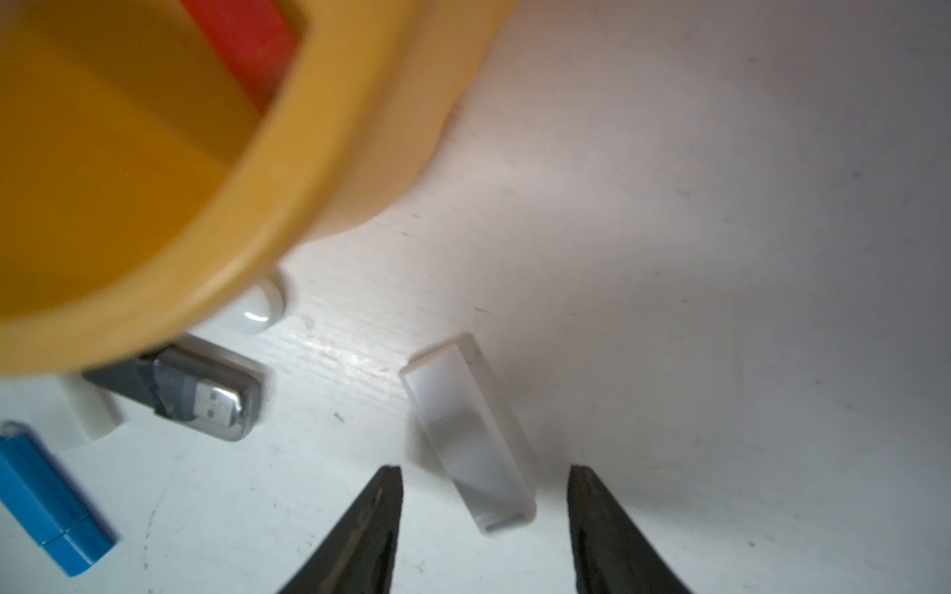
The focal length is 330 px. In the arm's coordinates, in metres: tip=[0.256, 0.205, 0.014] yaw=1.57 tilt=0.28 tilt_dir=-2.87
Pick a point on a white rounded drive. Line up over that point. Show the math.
White rounded drive: pixel (259, 306)
Where the gripper would land: (477, 471)
Offset right in the image ≈ -0.063 m
Offset up in the image ≈ 0.047 m
Image right, in the arm's axes = (cos(yaw), sin(yaw)) = (cos(1.57), sin(1.57)) = (0.001, 1.000)
Image up, in the arm's axes = (-sin(yaw), cos(yaw)) = (-1.000, 0.001)
Move = offset right * image right + offset up * image up = -0.063 * (0.001, 1.000) + 0.047 * (-1.000, 0.001) = (-0.047, -0.063) m
Goal = tip + move = (0.256, 0.205) + (-0.047, -0.063) = (0.209, 0.142) m
Distance to move = sqrt((-0.047)^2 + (-0.063)^2) = 0.079 m
Already lined up (within 0.02 m)? 0.079 >= 0.02, so no
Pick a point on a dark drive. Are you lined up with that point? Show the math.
Dark drive: pixel (205, 406)
Where the gripper would land: (477, 471)
Offset right in the image ≈ -0.081 m
Offset up in the image ≈ 0.019 m
Image right, in the arm's axes = (cos(yaw), sin(yaw)) = (cos(1.57), sin(1.57)) = (0.001, 1.000)
Image up, in the arm's axes = (-sin(yaw), cos(yaw)) = (-1.000, 0.001)
Move = offset right * image right + offset up * image up = -0.081 * (0.001, 1.000) + 0.019 * (-1.000, 0.001) = (-0.019, -0.081) m
Goal = tip + move = (0.256, 0.205) + (-0.019, -0.081) = (0.237, 0.124) m
Distance to move = sqrt((-0.019)^2 + (-0.081)^2) = 0.083 m
Lined up (within 0.02 m)? 0.083 >= 0.02, so no
